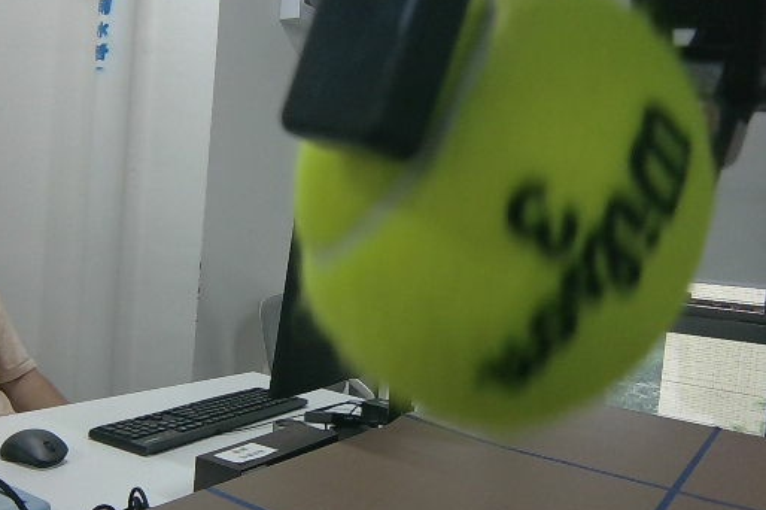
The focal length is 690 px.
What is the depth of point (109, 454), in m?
1.093
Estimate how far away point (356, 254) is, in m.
0.097
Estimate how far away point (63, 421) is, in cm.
124.0
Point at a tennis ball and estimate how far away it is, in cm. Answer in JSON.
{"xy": [494, 273], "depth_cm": 9.2}
